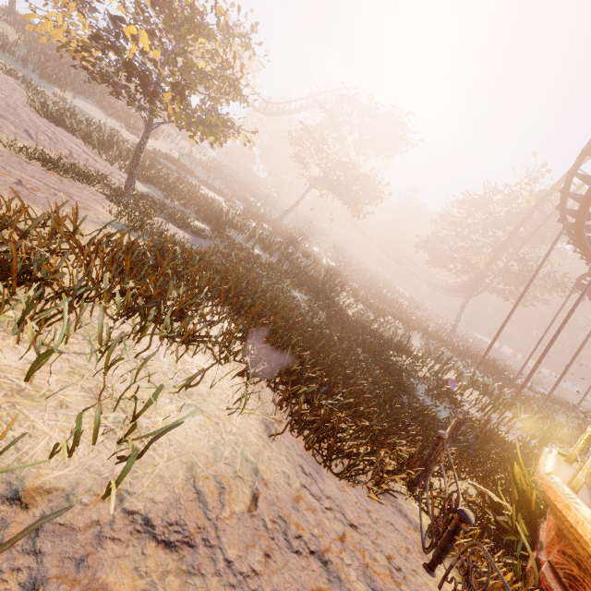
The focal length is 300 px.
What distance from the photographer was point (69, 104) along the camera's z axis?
19812 millimetres

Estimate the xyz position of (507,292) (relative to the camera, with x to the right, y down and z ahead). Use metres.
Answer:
(26.89, -0.41, 37.50)

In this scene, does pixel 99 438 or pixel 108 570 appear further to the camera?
pixel 99 438

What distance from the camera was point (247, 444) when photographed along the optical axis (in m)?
2.49

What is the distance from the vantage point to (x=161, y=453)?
1.84 meters

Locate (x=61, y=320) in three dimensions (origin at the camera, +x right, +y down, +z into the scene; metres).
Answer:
(-1.78, 0.19, 2.25)

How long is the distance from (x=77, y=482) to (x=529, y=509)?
5.93 m

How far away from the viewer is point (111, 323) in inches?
103

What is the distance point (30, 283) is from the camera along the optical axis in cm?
214

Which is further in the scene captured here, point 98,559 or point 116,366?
point 116,366

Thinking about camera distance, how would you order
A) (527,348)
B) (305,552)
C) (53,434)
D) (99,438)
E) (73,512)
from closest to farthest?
(73,512) < (53,434) < (99,438) < (305,552) < (527,348)

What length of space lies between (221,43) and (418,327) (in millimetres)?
23765

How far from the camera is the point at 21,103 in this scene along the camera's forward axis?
1246cm

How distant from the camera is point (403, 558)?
9.28 ft

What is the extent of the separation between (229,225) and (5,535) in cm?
1575

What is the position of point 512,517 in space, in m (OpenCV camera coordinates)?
(3.44, 3.51, 4.67)

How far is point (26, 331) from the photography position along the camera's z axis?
1990mm

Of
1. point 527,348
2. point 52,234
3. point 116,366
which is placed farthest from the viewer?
point 527,348

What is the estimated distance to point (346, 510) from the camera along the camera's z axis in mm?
2816

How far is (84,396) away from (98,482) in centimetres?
56

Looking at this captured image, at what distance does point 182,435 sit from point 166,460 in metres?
0.24

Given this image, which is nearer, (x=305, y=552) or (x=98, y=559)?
(x=98, y=559)

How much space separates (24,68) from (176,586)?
1221 inches
